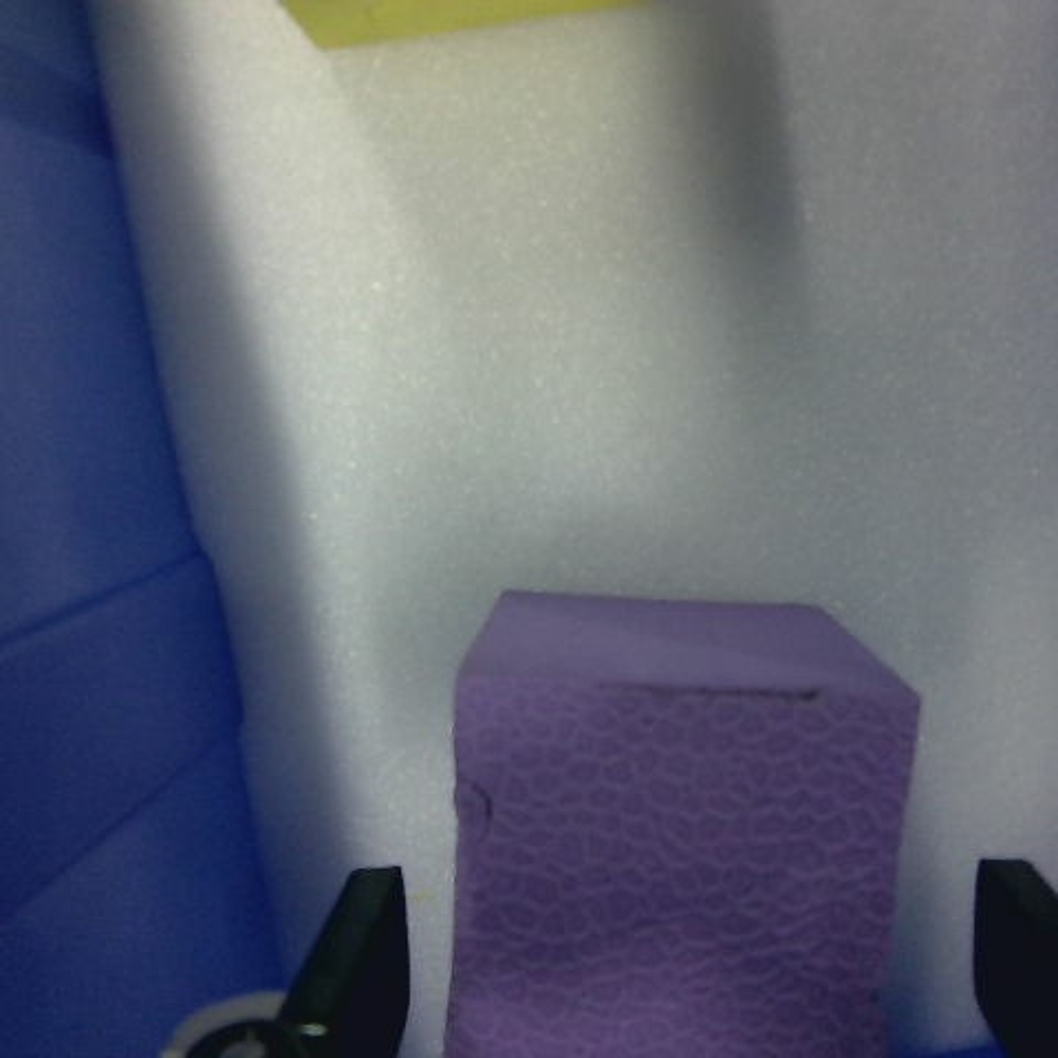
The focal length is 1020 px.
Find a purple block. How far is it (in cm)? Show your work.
Location: (686, 827)
Edges: (458, 824), (901, 836)
Apparent size = √((901 − 458)² + (836 − 824)²) = 443 px
Real size ≈ 5.9 cm
Depth = focal length × real size / apparent size = 1020 × 5.9 / 443 = 13.6 cm
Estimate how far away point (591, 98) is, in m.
0.177
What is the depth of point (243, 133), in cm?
17.7
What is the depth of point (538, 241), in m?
0.180
